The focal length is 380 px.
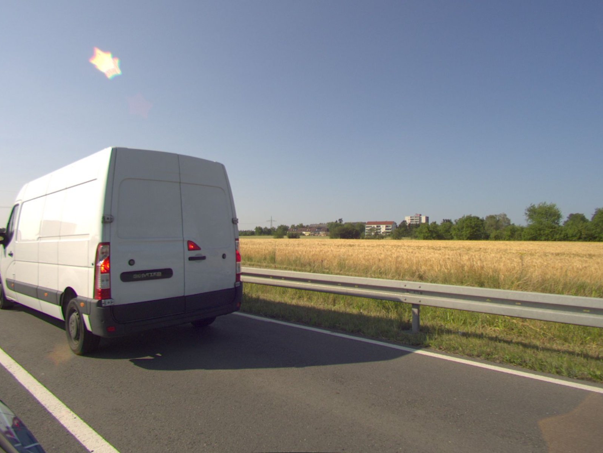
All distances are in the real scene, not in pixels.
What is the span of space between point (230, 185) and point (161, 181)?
0.67m

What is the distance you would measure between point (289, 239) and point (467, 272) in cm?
1043

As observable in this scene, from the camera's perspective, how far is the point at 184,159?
3.32 m

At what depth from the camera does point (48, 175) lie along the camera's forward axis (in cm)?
575

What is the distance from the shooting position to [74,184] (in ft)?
15.5

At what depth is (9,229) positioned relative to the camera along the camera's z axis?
606 centimetres

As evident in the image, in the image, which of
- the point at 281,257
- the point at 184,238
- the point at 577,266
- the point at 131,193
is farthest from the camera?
the point at 577,266

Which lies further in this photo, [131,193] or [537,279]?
[537,279]

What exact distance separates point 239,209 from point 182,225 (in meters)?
0.62

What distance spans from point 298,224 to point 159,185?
68.4 inches

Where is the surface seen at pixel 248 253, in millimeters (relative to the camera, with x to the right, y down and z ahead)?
(-527, 261, 3702)

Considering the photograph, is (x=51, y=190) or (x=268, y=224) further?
(x=51, y=190)

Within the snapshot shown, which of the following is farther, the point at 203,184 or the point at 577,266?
the point at 577,266

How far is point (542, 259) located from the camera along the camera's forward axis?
15166 millimetres

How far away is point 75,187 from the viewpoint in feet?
15.5

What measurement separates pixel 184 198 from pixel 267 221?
957mm

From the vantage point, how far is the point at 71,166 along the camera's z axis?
5098mm

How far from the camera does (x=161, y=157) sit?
3231mm

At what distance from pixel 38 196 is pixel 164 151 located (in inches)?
159

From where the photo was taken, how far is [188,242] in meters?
3.25

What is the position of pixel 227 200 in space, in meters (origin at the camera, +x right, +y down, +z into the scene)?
(-0.71, -0.24, 3.58)

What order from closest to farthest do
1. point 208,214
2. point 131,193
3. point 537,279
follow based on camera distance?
point 208,214
point 131,193
point 537,279

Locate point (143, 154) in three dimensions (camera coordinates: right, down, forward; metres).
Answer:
(-1.52, -0.66, 3.58)
